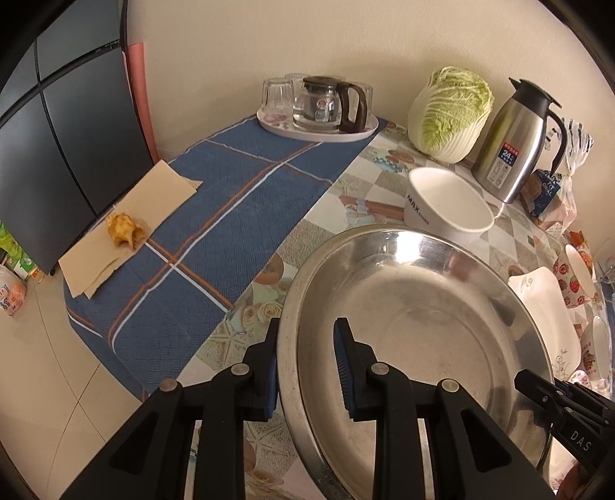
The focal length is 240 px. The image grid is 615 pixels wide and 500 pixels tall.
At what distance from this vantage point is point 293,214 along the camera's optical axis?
26.9cm

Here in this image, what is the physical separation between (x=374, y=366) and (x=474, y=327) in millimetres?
154

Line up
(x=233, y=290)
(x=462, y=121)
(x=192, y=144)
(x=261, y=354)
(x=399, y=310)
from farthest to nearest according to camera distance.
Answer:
(x=192, y=144), (x=462, y=121), (x=233, y=290), (x=399, y=310), (x=261, y=354)

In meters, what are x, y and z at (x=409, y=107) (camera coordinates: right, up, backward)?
(0.251, 0.385, -0.443)

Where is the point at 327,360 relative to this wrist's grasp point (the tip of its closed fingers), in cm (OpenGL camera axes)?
(1.3, -2.3, -0.3)

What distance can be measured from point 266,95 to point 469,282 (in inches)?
19.28

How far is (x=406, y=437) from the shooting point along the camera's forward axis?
0.046 m

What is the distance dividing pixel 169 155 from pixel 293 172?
1.184 metres

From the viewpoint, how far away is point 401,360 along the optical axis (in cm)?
14.6

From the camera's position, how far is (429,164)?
1.245 feet

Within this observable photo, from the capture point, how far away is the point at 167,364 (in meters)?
0.163

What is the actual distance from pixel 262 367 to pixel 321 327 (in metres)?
0.066

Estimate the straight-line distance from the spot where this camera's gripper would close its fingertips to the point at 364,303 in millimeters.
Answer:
55

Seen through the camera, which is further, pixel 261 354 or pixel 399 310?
pixel 399 310

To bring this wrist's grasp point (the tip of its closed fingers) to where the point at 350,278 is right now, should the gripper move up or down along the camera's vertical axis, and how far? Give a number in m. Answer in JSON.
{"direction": "up", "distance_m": 0.024}

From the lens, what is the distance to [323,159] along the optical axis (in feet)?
1.134

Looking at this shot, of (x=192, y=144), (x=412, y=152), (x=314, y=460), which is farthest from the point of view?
(x=192, y=144)

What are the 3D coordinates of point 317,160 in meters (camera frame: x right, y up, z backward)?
(0.017, 0.162, -0.343)

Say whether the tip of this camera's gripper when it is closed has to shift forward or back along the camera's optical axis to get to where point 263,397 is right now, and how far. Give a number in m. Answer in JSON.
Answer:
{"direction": "back", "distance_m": 0.063}

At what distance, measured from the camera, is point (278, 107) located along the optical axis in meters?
0.423

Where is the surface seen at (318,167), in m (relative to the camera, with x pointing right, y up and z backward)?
(0.017, 0.145, -0.331)

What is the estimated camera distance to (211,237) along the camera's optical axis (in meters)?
0.246

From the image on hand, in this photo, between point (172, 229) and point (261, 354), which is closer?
point (261, 354)

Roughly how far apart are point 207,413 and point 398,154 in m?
0.456

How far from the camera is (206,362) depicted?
169 mm

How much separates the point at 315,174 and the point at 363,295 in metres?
0.217
